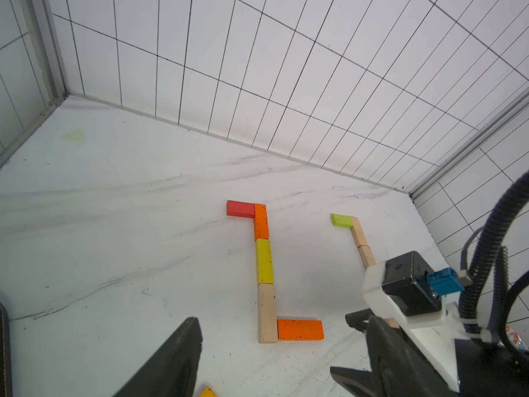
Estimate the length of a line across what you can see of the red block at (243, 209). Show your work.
Real size ~ 6.0 cm
Edges: (226, 207), (254, 211)
Size in the image = sqrt((254 - 226)**2 + (211 - 207)**2) = 28 px
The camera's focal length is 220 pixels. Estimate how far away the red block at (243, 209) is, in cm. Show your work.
Distance = focal length * real size / size in the image = 220 * 6.0 / 28 = 47.1 cm
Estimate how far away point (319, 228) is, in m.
0.576
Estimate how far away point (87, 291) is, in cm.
31.0
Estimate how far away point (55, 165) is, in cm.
39.0
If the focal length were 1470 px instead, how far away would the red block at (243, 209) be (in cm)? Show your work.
Distance = focal length * real size / size in the image = 1470 * 6.0 / 28 = 315.0 cm
